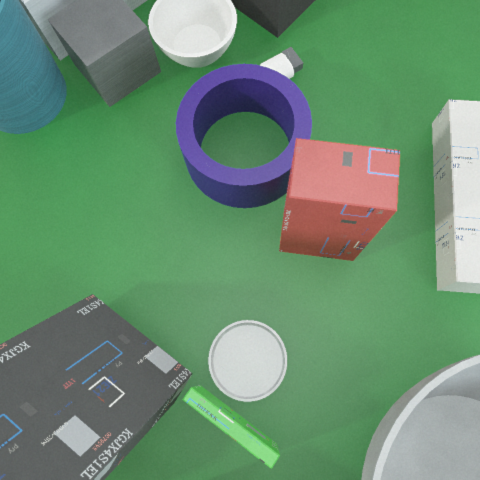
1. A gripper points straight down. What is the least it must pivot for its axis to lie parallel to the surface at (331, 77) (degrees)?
90
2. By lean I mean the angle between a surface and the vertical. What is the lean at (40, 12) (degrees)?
0
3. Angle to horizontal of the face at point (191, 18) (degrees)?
59
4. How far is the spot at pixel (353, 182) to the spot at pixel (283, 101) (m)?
0.133
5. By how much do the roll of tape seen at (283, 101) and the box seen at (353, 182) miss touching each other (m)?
0.010
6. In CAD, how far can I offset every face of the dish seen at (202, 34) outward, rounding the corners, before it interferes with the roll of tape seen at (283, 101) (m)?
0.027
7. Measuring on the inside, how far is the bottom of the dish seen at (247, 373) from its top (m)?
0.008
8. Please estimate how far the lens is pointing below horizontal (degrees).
74
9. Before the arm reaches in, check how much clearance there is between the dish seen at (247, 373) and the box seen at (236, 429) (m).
0.006
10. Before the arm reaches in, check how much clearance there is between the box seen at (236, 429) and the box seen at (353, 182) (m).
0.117
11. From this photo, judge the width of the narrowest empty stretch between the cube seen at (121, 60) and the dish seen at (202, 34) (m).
0.004
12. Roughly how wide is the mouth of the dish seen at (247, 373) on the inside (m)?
0.054
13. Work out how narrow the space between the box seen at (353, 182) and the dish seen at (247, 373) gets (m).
0.058
